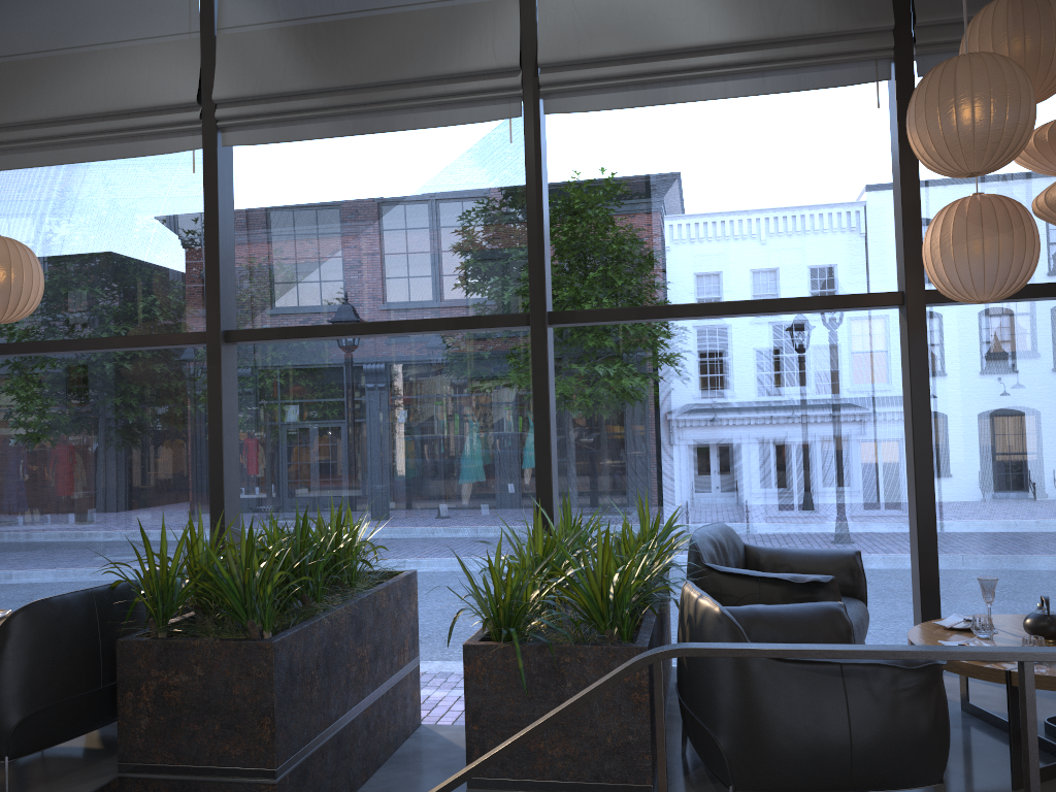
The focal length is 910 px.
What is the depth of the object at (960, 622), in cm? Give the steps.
Endpoints: (934, 623), (992, 623)
Actual size ≈ 25.7 cm
Size in the image = 992 − 934 = 58 px
Depth = focal length × actual size / size in the image = 910 × 25.7 / 58 = 403.2 cm
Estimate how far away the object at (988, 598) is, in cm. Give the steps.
Endpoints: (978, 577), (990, 615)
Actual size ≈ 16.8 cm
Size in the image = √((990 − 978)² + (615 − 577)²) = 40 px
Depth = focal length × actual size / size in the image = 910 × 16.8 / 40 = 382.2 cm
